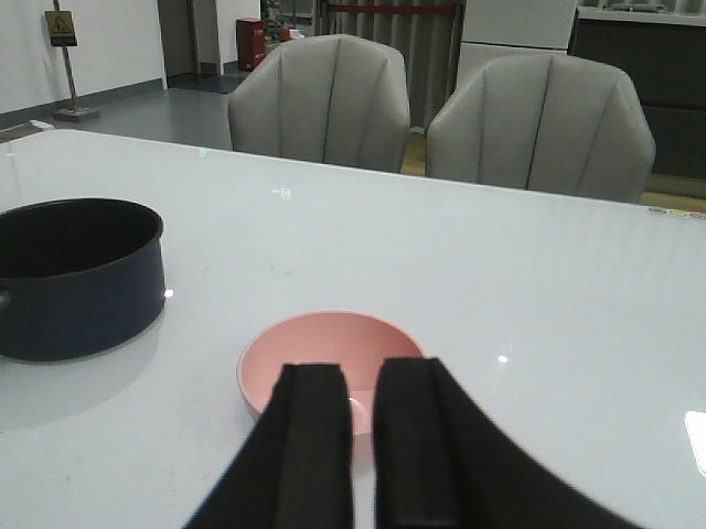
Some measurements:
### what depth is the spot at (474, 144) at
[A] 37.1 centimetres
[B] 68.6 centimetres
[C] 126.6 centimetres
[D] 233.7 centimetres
C

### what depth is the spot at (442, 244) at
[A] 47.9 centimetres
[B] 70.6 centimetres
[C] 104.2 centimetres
B

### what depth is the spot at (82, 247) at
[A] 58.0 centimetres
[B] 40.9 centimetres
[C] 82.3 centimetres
A

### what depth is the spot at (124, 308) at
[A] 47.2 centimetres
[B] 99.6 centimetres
A

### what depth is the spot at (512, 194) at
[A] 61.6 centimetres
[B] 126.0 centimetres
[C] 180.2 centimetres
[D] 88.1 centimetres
D

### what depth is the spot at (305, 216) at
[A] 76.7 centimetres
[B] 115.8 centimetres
A

